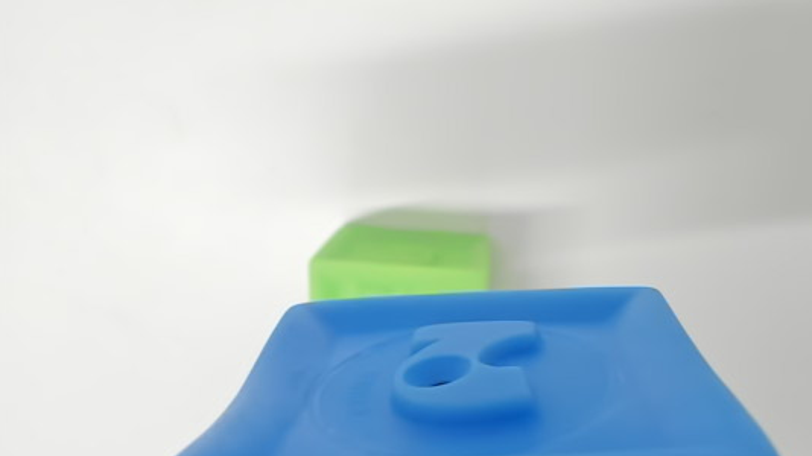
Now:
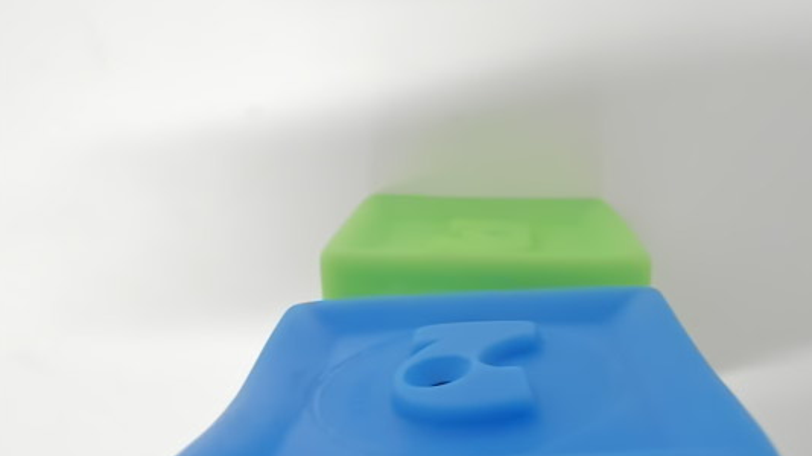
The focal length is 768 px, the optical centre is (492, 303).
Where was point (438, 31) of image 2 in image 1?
[389, 130]
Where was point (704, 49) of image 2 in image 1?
[549, 149]
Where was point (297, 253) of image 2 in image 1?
[296, 259]
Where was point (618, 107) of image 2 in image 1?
[497, 180]
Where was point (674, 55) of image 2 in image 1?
[531, 152]
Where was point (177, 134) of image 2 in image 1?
[226, 183]
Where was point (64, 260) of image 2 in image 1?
[150, 256]
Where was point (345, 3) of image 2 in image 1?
[333, 111]
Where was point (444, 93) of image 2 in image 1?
[391, 167]
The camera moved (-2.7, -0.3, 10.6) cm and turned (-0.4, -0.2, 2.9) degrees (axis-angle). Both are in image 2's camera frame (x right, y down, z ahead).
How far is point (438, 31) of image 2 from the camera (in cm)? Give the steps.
Same point in image 1: (389, 130)
Lens distortion: small
Corrected for the turn = (389, 130) rotated by (0.4, 0.2, -2.9) degrees = (383, 130)
Disparity in y = 130 - 31 = 99 px
Pixels from centre = 130 - 303 = -173 px
Depth = (focal length × move down - pixels from centre × move ahead) / disparity = (768 × (-0.3) - (-173) × 10.6) / 99 = (-230.4 - (-1833.8)) / 99 = 1603.4 / 99 = 16.2 cm
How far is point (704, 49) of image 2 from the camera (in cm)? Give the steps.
Same point in image 1: (549, 149)
Lens distortion: small
Corrected for the turn = (549, 149) rotated by (0.4, 0.2, -2.9) degrees = (544, 141)
Disparity in x = 544 - 704 = -160 px
Pixels from centre = 544 - 492 = 52 px
Depth = (focal length × move right - pixels from centre × move ahead) / disparity = (768 × (-2.7) - 52 × 10.6) / (-160) = (-2073.6 - 551.2) / (-160) = -2624.8 / (-160) = 16.4 cm
